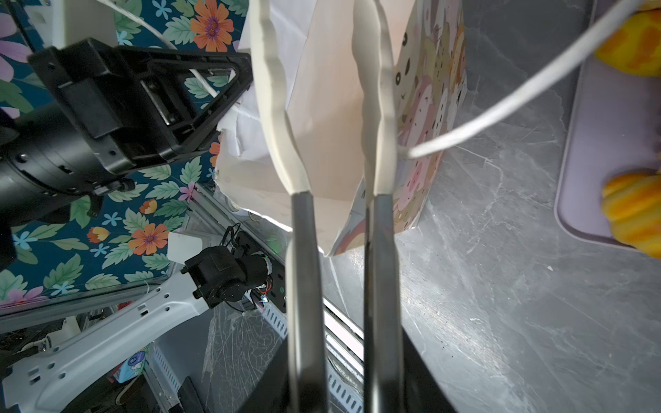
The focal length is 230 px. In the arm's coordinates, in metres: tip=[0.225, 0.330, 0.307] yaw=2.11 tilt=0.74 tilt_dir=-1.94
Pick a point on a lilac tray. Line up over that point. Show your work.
Lilac tray: at (586, 143)
Going straight down, the gripper lands at: (343, 331)
Offset right in the picture: about 0.172 m
Offset up in the picture: about 0.129 m
Picture right, in the arm's axes = (cos(yaw), sin(yaw)) = (cos(2.11), sin(2.11)) = (-0.513, 0.858)
Picture up, in the arm's axes = (-sin(yaw), cos(yaw)) = (-0.858, -0.513)
Move = offset right * picture right + offset up * picture up = 0.172 * (-0.513, 0.858) + 0.129 * (-0.858, -0.513) = (-0.199, 0.081) m
Goal = tip + move = (0.225, 0.330) + (-0.199, 0.081) = (0.026, 0.411) m
Distance to move = sqrt((-0.199)^2 + 0.081^2) = 0.215 m
Lined up before the move (within 0.02 m)? 0.215 >= 0.02, so no
